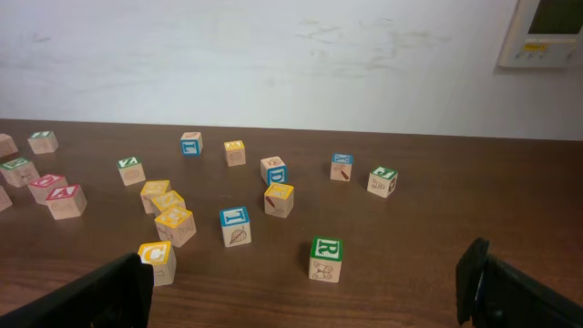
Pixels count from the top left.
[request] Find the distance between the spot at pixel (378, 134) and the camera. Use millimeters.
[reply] 628
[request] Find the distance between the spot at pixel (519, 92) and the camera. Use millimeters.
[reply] 577
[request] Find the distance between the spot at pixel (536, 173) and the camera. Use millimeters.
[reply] 493
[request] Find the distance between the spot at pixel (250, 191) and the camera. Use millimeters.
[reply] 431
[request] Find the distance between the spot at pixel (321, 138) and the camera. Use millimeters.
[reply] 603
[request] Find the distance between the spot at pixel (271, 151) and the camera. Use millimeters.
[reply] 546
